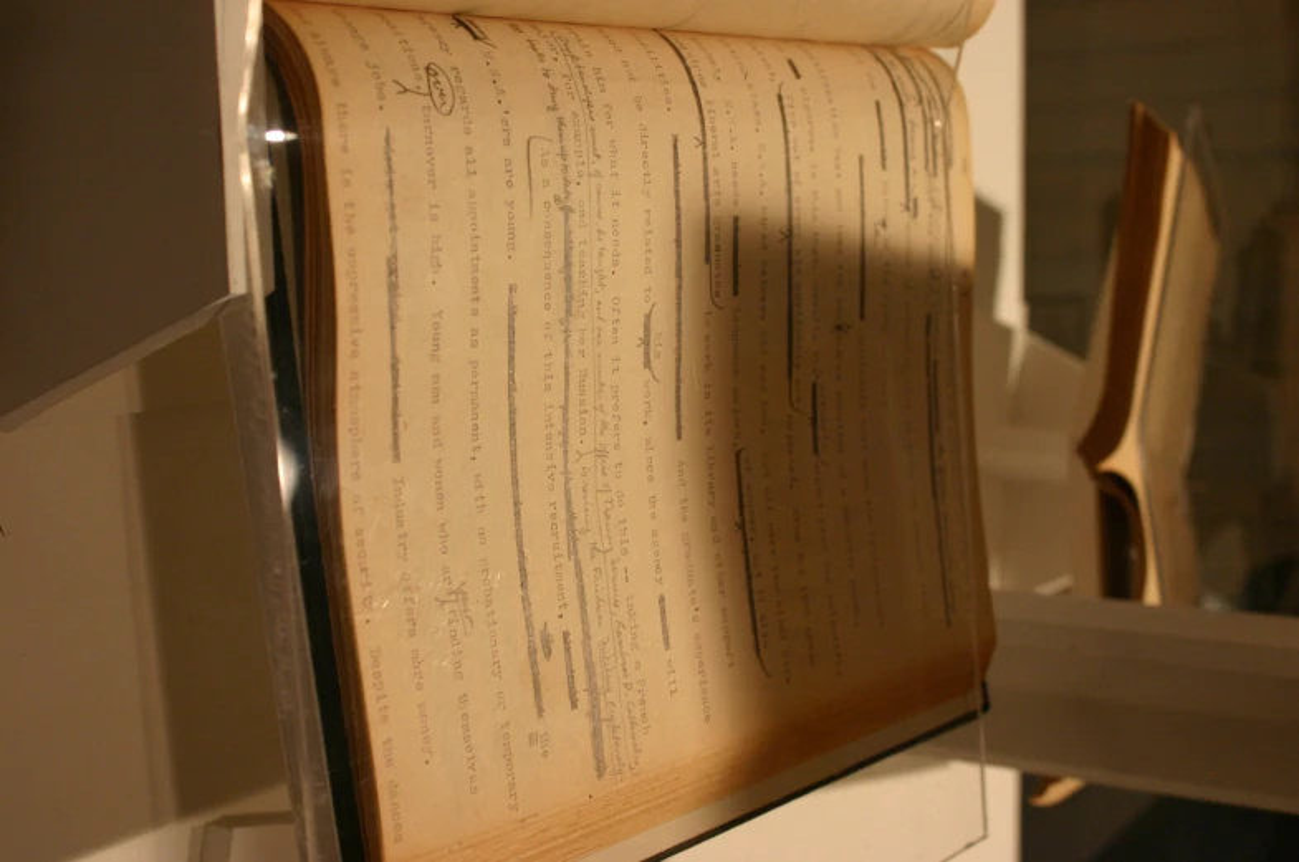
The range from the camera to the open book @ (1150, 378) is 120 cm.
